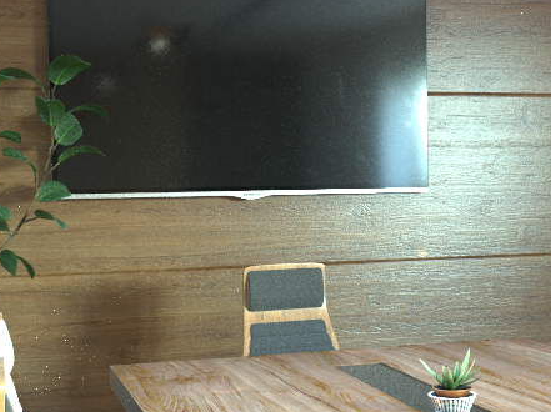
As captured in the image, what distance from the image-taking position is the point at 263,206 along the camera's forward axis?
596 centimetres

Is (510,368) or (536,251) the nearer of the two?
(510,368)

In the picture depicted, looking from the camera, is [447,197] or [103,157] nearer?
[103,157]

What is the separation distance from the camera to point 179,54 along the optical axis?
18.9 ft

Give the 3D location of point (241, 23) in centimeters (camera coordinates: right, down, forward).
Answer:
(-17, -96, 584)

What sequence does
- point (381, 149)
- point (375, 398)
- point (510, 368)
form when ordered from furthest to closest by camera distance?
point (381, 149), point (510, 368), point (375, 398)

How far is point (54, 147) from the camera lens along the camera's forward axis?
5.41m

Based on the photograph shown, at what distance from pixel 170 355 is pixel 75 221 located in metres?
0.85

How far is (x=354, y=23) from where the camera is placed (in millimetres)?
6002

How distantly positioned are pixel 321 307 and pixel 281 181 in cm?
101

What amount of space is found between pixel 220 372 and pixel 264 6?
7.94 ft

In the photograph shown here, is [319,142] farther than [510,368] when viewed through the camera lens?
Yes

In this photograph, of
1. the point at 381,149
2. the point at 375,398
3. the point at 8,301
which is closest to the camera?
the point at 375,398

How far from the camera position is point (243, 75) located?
5849 millimetres

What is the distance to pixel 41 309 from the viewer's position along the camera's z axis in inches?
224

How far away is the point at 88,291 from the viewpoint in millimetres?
5737

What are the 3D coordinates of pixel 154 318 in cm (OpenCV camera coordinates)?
(-63, 59, 583)

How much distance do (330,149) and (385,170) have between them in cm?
34

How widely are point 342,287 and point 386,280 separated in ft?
0.85

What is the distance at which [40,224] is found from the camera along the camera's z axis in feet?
18.6

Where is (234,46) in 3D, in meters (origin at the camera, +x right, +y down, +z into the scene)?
(-0.21, -0.83, 5.83)

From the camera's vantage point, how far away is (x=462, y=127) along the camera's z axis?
20.5 feet

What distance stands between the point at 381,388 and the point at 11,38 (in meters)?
2.90
